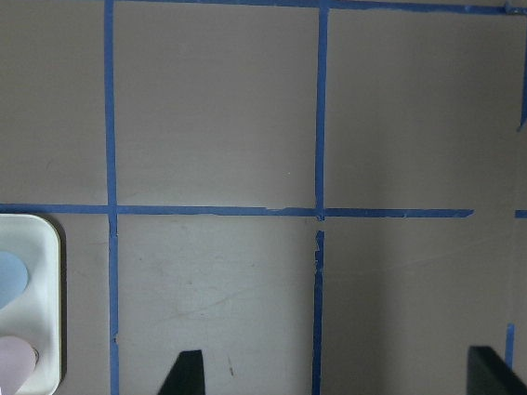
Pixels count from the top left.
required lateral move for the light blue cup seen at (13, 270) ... Left.
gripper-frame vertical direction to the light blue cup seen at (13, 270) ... Down.
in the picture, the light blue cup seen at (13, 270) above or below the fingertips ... Above.
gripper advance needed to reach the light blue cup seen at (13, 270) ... 0.302 m.
